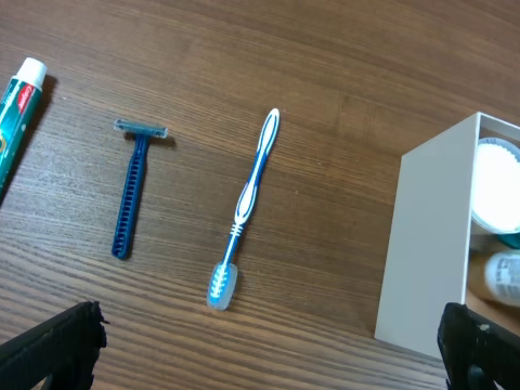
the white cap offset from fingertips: Left 0.19m, up 0.04m, forward 0.22m.
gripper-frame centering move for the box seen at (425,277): Right 0.12m, down 0.10m.
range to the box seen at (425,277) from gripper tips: 0.21m.
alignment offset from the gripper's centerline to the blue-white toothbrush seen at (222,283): Left 0.04m, down 0.11m.
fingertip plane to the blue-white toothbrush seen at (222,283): 0.15m.
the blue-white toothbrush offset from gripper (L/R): Left 0.04m.
